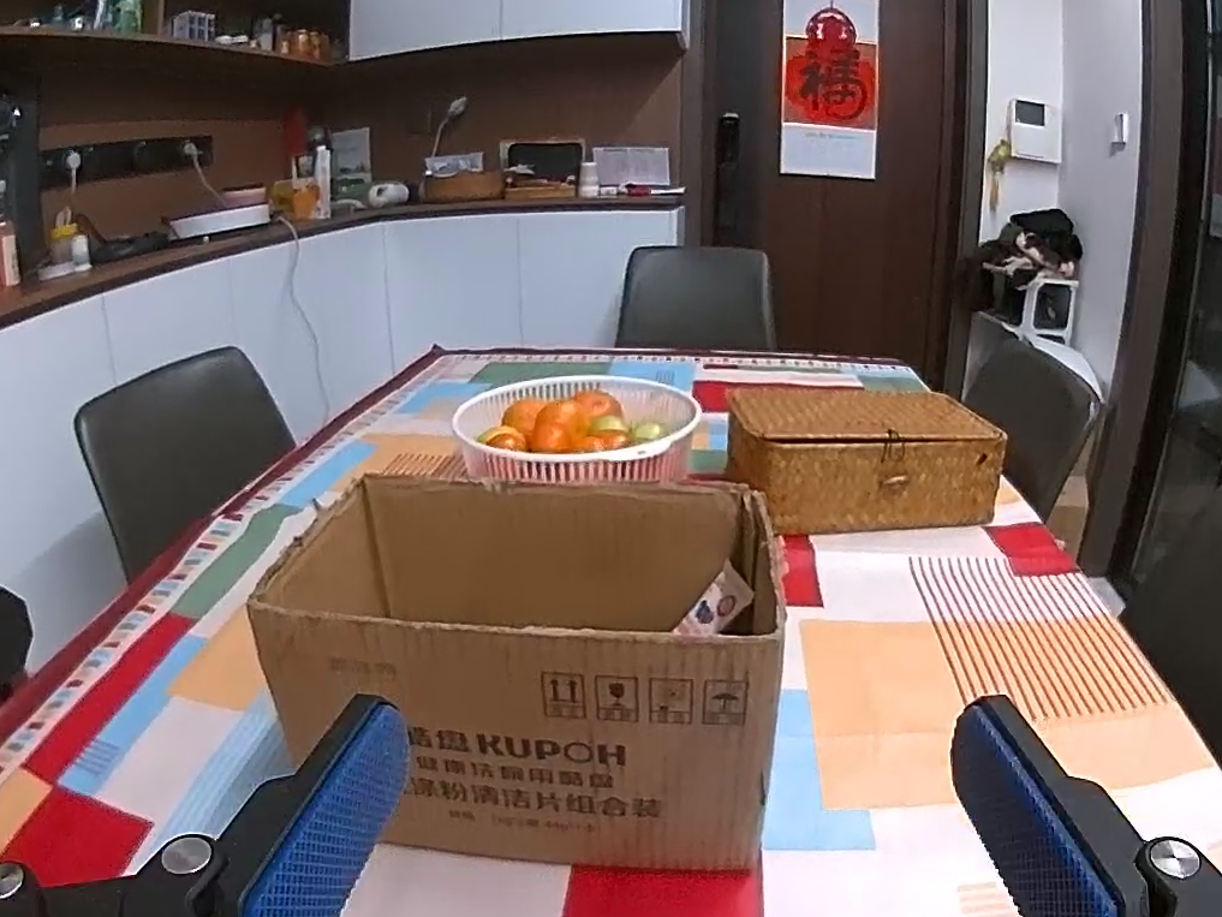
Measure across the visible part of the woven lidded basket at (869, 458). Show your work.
True size ≈ 26.9 cm
Edge pixels: (728, 463), (1003, 461)
Apparent size = sqrt((1003 - 728)^2 + (463 - 461)^2) = 275 px
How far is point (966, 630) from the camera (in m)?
0.530
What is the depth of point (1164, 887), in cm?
6.3
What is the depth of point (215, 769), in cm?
36.8
